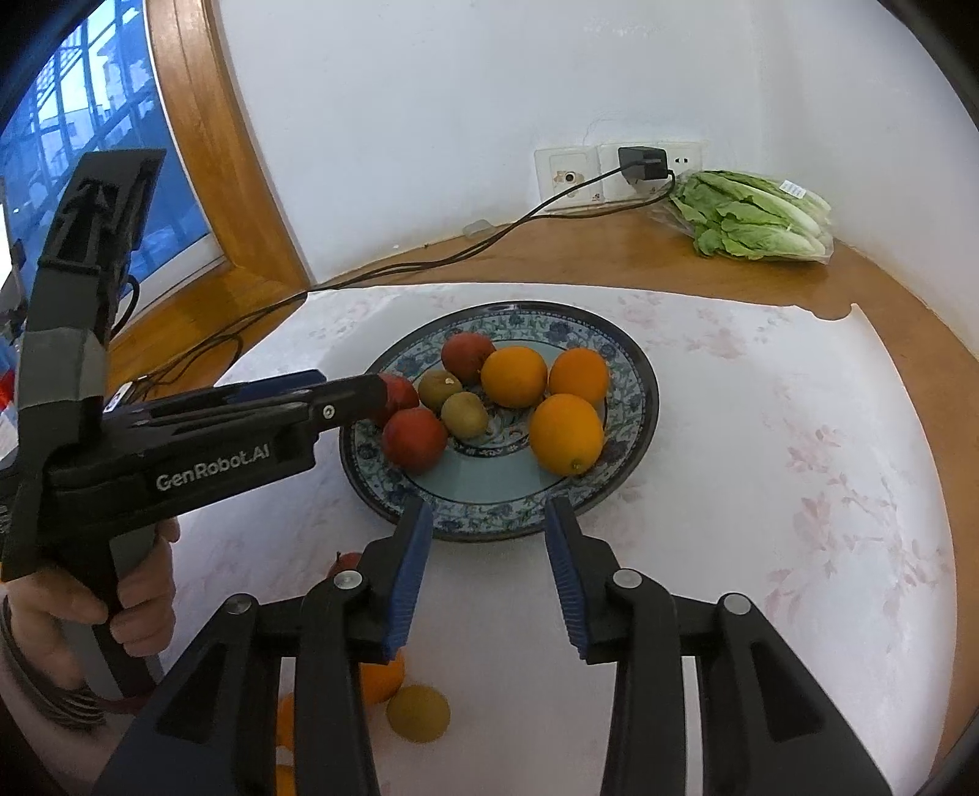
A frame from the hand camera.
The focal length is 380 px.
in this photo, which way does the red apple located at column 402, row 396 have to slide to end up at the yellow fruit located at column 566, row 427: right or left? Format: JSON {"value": "right"}
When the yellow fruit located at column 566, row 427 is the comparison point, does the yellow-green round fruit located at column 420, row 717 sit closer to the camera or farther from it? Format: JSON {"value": "closer"}
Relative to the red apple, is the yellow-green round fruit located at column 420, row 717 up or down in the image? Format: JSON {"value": "down"}
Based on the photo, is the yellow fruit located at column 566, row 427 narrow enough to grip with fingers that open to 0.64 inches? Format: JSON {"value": false}
